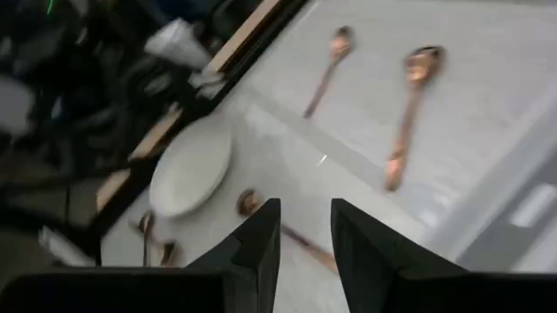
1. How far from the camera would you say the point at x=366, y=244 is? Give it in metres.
The depth is 0.071 m.
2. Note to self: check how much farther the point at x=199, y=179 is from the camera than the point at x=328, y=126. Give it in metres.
Something like 0.103 m.
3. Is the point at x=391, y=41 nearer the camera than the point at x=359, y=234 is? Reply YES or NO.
NO.
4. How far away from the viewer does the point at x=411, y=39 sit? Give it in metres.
It's roughly 0.386 m from the lens.
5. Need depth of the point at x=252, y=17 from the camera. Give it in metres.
The point at x=252, y=17 sits about 0.708 m away.
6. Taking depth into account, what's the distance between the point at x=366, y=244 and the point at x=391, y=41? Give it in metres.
0.407 m
